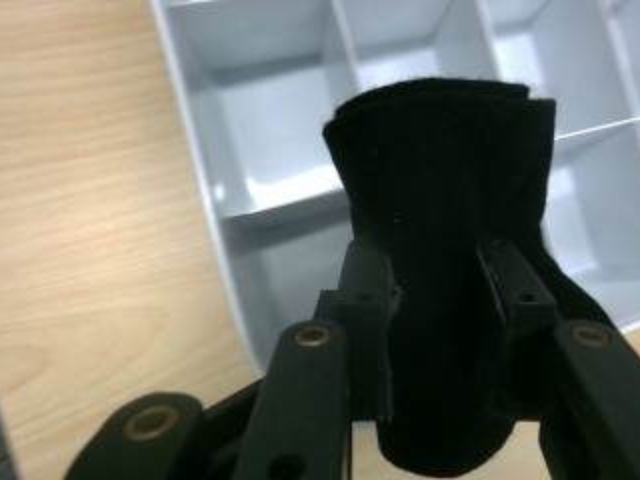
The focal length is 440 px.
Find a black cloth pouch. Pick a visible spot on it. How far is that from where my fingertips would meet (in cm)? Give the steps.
Where the fingertips would meet: pixel (423, 269), depth ~ 11.4 cm
Black cloth pouch: pixel (441, 143), depth ~ 8.8 cm
Forward = object depth - fingertip depth = 8.8 - 11.4 = -2.6 cm
Right of the fingertips ~ 0.2 cm
Down from the fingertips ~ -2.7 cm
Total distance = sqrt(forward**2 + right**2 + down**2) = sqrt((-2.6)**2 + 0.2**2 + (-2.7)**2) = 3.8 cm
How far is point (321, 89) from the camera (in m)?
0.218
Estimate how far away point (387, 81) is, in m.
0.228
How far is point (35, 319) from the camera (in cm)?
18.3
